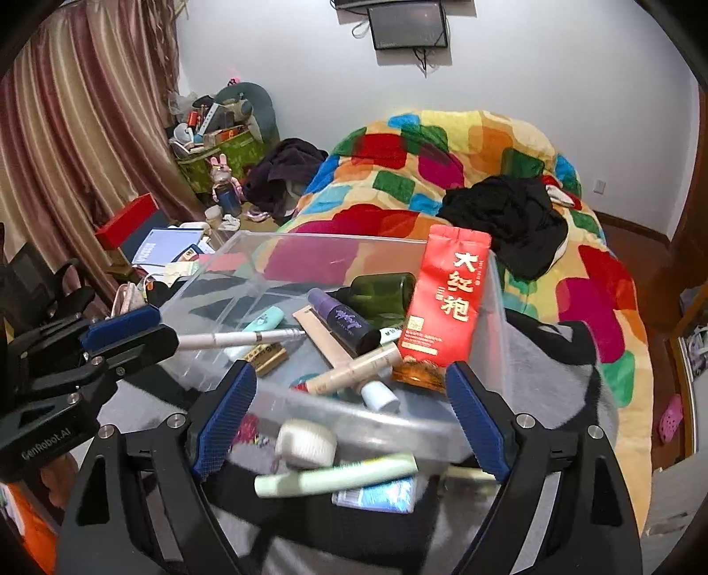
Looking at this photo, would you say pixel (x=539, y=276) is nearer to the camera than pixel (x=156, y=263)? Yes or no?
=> Yes
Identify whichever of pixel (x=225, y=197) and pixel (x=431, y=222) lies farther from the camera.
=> Pixel (x=225, y=197)
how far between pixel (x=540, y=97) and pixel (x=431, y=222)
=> Around 141.3 cm
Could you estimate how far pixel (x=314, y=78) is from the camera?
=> Around 128.5 cm
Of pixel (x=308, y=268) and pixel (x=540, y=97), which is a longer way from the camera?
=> Pixel (x=540, y=97)
